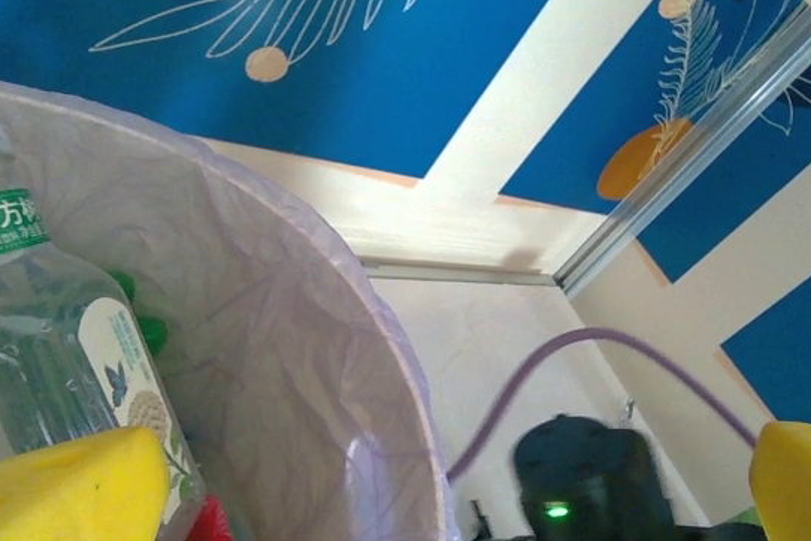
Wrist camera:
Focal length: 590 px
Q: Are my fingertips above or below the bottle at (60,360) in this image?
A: below
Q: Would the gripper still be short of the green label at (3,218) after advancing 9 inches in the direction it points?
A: no
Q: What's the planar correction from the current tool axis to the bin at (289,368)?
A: left by 2.8 inches / down by 3.6 inches
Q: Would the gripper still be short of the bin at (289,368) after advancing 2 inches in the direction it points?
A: yes
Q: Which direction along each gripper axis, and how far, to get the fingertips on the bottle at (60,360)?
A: left by 4.6 inches / down by 1.5 inches / forward by 2.8 inches
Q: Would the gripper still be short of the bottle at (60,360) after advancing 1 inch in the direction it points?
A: yes
